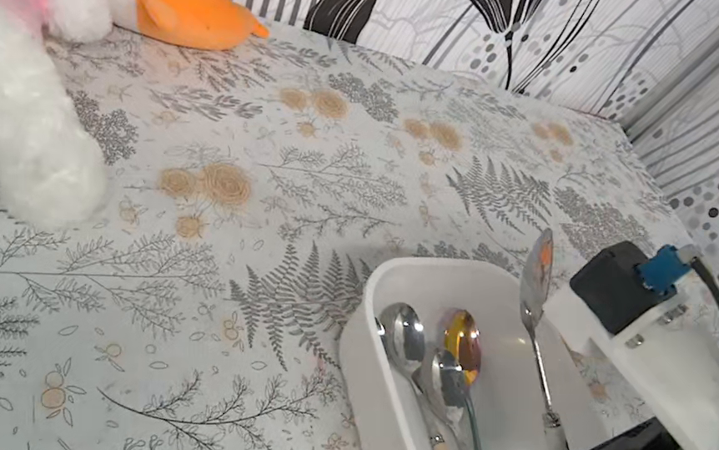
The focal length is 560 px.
point (610, 341) z distance from camera: 28.1 cm
foreground pick, point (318, 70) vs point (152, 380): point (152, 380)
farthest of point (694, 353) and point (193, 121): point (193, 121)
dist point (193, 121) to point (694, 353): 36.7 cm
